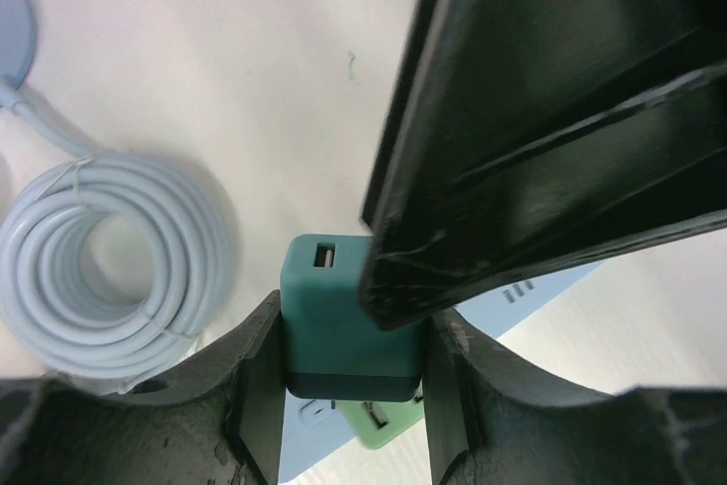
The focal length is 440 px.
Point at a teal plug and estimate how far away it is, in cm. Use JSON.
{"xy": [353, 363], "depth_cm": 11.8}
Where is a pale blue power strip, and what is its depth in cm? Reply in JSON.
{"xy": [315, 433], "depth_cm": 21.4}
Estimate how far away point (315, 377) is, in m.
0.120
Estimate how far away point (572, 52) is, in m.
0.063
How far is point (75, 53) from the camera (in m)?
0.243
